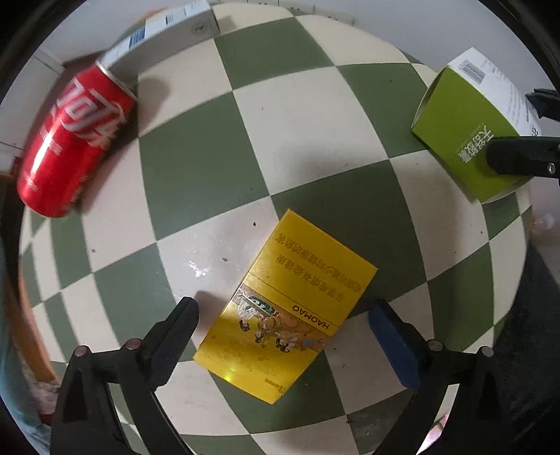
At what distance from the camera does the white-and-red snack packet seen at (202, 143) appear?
no white-and-red snack packet visible
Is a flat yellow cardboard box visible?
yes
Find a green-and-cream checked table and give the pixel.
(210, 168)
